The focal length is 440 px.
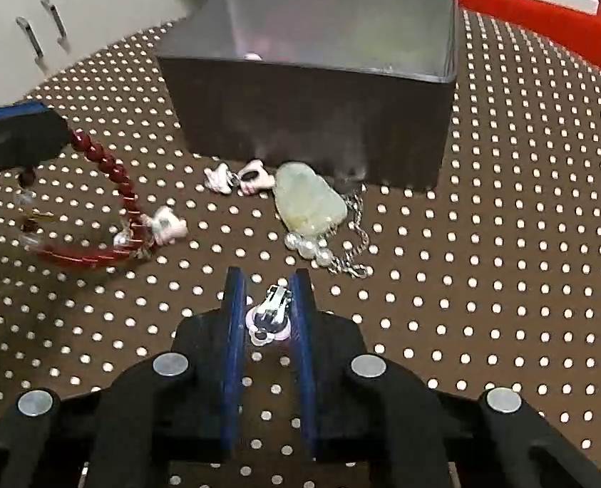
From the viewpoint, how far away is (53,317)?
0.609ft

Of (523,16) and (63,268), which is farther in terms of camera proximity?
(523,16)

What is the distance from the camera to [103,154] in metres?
0.157

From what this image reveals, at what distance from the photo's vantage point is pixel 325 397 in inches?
3.17

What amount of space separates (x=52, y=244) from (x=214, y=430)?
0.185m

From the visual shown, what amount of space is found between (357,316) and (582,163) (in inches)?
6.33

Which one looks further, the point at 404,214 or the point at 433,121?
the point at 404,214

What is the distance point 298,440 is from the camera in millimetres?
154

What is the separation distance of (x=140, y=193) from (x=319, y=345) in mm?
169

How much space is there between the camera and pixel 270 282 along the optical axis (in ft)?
0.633

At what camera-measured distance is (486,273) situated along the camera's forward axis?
0.186 m

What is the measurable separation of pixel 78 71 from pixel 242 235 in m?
0.226

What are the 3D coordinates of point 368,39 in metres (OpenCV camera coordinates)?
(0.043, -0.122, 0.245)

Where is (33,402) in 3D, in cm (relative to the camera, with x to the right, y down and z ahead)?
(-4.6, 3.0, 6.5)

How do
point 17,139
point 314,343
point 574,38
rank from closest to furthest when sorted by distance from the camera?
point 314,343 → point 17,139 → point 574,38

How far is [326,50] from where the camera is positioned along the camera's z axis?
26.0cm

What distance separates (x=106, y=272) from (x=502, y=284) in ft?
0.602

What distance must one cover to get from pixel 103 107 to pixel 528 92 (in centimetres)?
29.0

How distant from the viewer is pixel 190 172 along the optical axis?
23.5cm

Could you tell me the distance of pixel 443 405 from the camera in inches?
3.09

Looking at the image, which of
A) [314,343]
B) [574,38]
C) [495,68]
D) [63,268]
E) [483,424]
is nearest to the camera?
[483,424]

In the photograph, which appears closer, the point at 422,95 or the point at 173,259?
the point at 422,95

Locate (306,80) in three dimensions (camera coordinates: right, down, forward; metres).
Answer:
(0.003, -0.069, 0.178)
